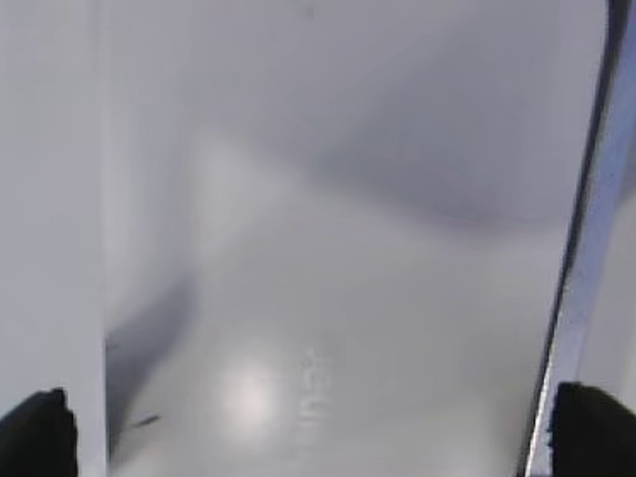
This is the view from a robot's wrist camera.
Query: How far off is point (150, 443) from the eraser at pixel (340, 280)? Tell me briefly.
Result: 3.9 centimeters
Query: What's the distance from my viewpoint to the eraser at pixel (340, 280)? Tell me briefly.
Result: Depth: 11.0 centimeters.
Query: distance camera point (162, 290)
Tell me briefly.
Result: It's roughly 11.2 centimeters from the lens.
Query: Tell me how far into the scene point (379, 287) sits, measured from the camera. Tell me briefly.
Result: Approximately 11.0 centimeters.
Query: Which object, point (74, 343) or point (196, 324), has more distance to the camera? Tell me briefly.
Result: It's point (74, 343).
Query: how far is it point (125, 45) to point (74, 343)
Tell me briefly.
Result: Looks like 7.4 centimeters.
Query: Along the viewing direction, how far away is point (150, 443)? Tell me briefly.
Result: Roughly 12.2 centimeters from the viewpoint.
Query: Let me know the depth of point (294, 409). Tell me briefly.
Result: 11.8 centimeters, roughly.
